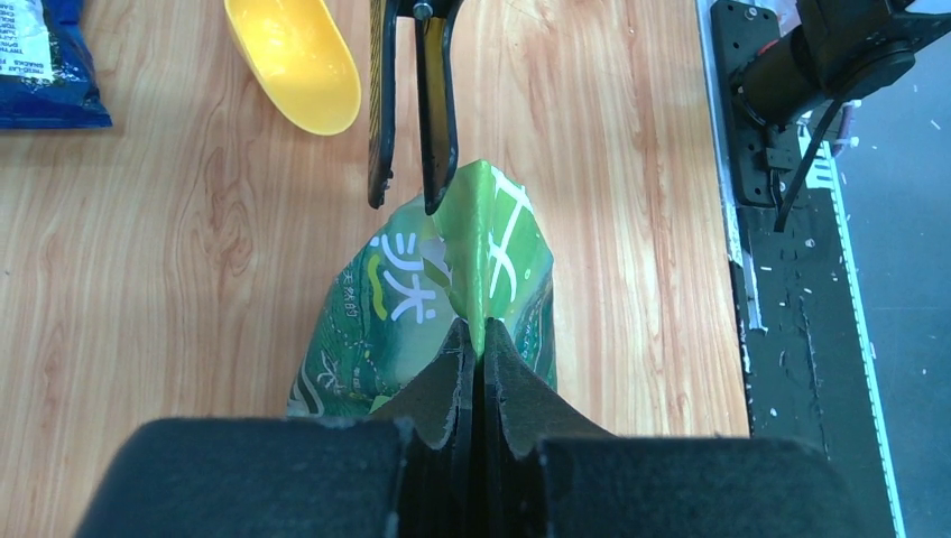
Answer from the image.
Does the yellow scoop at 285,33 lie left or right of the jaws?
1. left
2. right
-> 1
Say which of the blue bag at 47,73 and the black clip at 434,101 is closer to the gripper's fingertips.
1. the blue bag
2. the black clip
-> 2
Would the hand remain short of the yellow scoop at 285,33 following a 10 cm forward move along its axis?
1. Yes
2. No
-> 1
Are the gripper and the green bag at 450,263 aligned to within 1 cm?
1. No
2. Yes
-> 1
How far in front of the tool tip does the green bag at 450,263 sit along the tool axis, ignoring sideways offset?
-> 1.0 cm.
